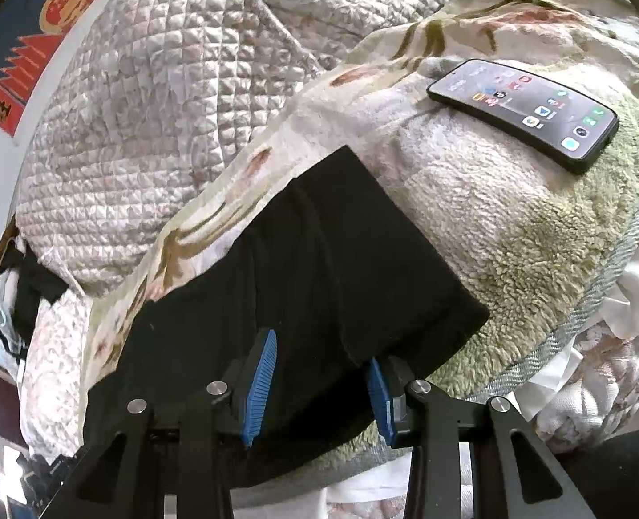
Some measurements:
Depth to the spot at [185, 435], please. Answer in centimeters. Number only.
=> 5.3
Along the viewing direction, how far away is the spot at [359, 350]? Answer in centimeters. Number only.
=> 10.4
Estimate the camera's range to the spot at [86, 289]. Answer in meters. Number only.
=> 0.537
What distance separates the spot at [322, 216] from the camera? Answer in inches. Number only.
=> 6.7
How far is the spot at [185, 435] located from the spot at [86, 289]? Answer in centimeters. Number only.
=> 76.7
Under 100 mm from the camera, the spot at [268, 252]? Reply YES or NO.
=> NO
